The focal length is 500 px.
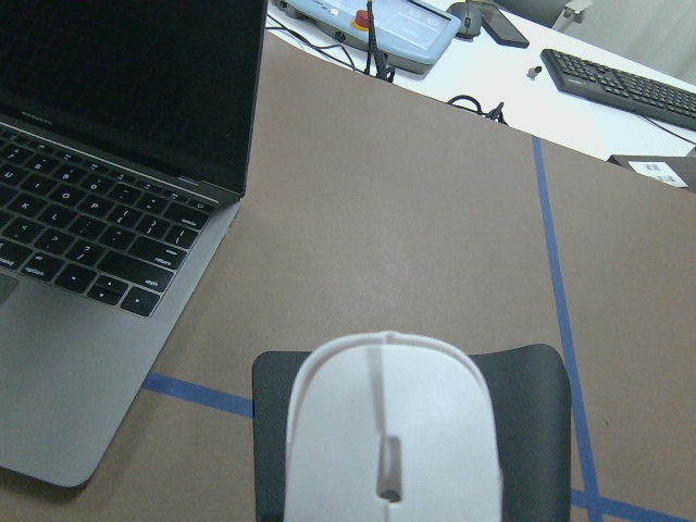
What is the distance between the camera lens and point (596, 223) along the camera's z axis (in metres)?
0.488

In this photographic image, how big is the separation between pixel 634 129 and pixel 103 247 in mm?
916

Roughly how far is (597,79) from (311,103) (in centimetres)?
73.0

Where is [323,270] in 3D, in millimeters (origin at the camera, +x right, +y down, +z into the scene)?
(-17, 5, 357)

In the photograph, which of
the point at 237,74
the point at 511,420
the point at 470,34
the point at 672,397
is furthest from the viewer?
the point at 470,34

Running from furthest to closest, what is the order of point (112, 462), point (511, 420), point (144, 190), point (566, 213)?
1. point (566, 213)
2. point (144, 190)
3. point (511, 420)
4. point (112, 462)

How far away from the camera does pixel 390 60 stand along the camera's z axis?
79.1 cm

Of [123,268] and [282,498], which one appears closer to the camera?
[282,498]

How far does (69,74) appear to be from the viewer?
1.035ft

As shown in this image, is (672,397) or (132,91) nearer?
(132,91)

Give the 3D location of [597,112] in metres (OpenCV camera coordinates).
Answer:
(0.447, -0.270, 0.903)

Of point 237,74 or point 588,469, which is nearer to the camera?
point 237,74

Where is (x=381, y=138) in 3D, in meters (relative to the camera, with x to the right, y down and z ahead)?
(0.031, -0.118, 0.477)

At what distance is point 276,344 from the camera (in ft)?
1.016

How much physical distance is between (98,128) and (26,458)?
21.7 cm

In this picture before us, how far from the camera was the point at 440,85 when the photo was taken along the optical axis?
796 mm

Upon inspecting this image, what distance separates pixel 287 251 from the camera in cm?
35.9

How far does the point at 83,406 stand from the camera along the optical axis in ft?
0.827

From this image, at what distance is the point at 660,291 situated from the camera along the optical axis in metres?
0.450

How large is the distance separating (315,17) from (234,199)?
54.6cm

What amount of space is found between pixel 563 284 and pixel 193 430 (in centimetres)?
31.2

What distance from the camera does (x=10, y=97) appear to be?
34.1 centimetres

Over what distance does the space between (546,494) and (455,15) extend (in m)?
0.911
